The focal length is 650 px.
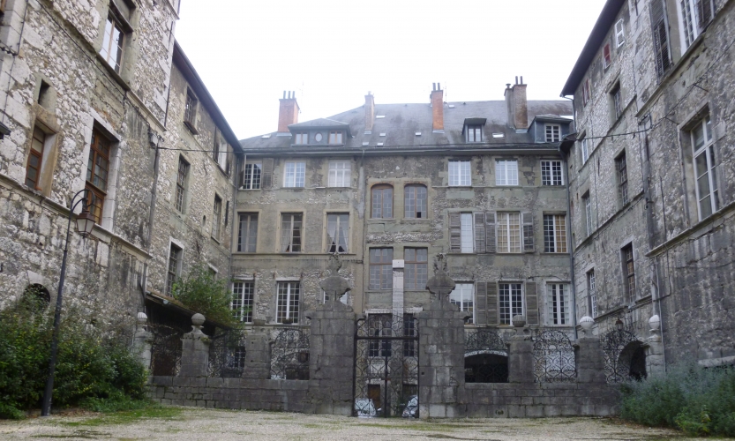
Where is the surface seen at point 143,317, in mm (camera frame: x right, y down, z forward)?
(-4925, 2123, 14352)

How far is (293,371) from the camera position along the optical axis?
16094 mm

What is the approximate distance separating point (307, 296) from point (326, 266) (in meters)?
1.25

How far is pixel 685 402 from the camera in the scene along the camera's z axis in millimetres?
10508

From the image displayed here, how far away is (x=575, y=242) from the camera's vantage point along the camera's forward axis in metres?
22.2

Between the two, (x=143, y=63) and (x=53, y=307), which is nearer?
(x=53, y=307)

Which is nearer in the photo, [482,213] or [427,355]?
[427,355]

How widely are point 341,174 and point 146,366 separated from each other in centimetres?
1201

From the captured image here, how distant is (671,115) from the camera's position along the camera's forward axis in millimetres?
14188

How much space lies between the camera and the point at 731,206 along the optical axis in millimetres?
11375

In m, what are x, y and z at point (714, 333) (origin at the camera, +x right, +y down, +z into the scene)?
(6.40, 2.09, 12.05)

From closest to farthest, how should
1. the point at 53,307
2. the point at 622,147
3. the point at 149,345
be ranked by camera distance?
the point at 53,307 → the point at 149,345 → the point at 622,147

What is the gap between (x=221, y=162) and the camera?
22.7 metres

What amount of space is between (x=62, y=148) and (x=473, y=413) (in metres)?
9.46

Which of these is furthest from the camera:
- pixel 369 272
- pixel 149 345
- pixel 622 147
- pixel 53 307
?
pixel 369 272

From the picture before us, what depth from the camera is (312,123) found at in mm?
24844

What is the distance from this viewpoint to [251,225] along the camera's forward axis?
24062 millimetres

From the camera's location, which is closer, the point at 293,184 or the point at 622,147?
the point at 622,147

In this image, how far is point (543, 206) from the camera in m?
23.2

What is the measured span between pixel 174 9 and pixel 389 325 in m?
11.8

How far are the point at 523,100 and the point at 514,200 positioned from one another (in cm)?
448

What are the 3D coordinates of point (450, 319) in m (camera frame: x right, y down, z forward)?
(1.70, 2.03, 13.37)

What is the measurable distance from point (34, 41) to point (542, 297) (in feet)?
55.8
